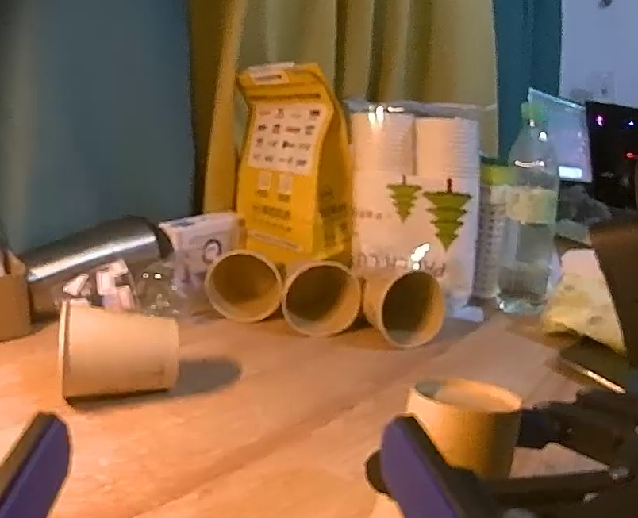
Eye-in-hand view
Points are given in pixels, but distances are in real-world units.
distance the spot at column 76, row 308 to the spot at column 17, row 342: 0.146 meters
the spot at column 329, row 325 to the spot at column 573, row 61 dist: 2.128 meters
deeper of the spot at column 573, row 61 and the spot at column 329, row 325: the spot at column 573, row 61
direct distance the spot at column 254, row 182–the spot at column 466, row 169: 0.258 meters
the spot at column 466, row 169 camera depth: 0.490 meters
